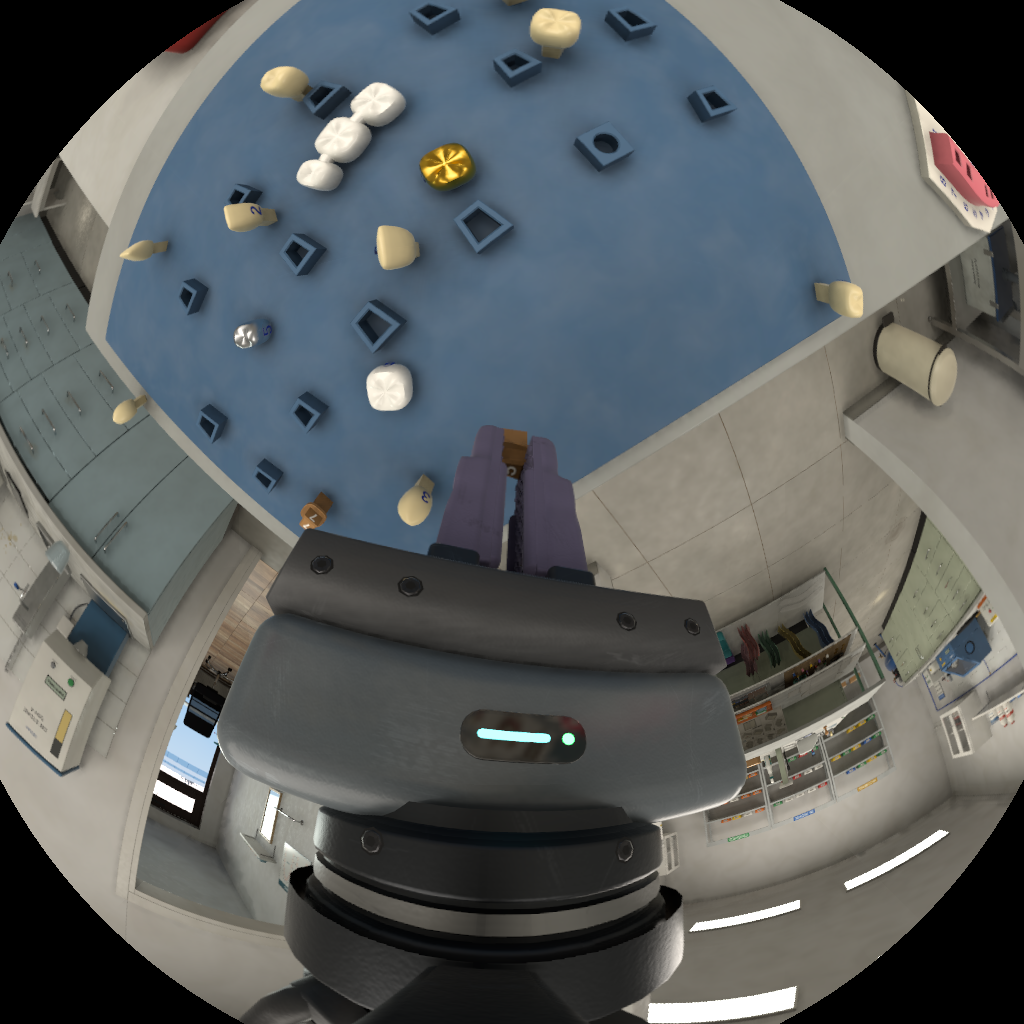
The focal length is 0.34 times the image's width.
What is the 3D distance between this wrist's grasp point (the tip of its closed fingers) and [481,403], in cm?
7.2

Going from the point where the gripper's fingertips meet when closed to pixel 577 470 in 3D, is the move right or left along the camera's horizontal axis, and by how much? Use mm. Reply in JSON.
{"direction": "right", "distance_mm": 45}

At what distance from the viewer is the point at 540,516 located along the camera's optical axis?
103mm

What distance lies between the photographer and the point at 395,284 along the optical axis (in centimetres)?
15.9

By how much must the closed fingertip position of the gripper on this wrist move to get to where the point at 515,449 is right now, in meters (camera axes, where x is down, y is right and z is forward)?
(-0.004, 0.002, -0.001)

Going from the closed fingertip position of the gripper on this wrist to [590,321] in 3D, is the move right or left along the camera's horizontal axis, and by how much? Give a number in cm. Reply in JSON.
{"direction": "right", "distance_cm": 4.5}

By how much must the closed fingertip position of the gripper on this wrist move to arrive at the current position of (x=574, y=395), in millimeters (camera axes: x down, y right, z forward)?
(-47, 39, 49)

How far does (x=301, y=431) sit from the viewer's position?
21.8 centimetres

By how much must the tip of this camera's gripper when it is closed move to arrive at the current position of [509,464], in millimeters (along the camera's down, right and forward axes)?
(4, 0, -8)

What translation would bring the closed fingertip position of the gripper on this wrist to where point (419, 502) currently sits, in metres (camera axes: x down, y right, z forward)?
(0.017, -0.058, 0.062)

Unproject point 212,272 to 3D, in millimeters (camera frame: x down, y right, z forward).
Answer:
(-165, -207, 134)

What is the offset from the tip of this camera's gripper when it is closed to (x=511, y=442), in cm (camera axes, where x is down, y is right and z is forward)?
(-0.7, 0.0, -0.2)

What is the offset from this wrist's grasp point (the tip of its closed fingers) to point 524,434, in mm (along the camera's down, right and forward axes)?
(-14, 7, 12)

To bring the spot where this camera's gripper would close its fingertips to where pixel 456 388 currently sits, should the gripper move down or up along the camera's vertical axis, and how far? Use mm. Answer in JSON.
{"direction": "up", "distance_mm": 51}

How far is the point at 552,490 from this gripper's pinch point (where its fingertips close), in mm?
44

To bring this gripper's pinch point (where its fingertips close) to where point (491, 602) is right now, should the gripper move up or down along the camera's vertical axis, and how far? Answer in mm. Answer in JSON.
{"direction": "down", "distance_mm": 40}

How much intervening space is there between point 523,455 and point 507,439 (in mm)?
10

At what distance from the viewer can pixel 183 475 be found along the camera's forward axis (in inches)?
38.26

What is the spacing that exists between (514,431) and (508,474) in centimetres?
3.0
